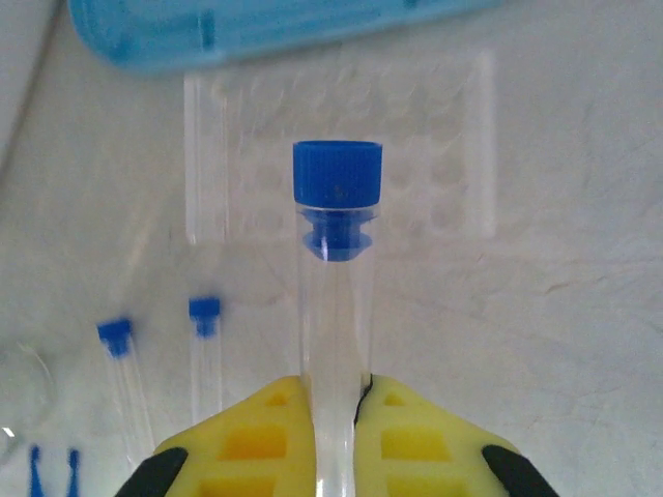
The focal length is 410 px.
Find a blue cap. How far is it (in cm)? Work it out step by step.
Position in the image: (337, 171)
Edges: (293, 176), (380, 176)
Apparent size = 380 - 293 = 87 px
Actual size: about 1.5 cm
Depth = focal length * actual size / apparent size = 410 * 1.5 / 87 = 7.1 cm
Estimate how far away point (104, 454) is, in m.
0.231
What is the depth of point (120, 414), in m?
0.229
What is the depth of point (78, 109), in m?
0.230
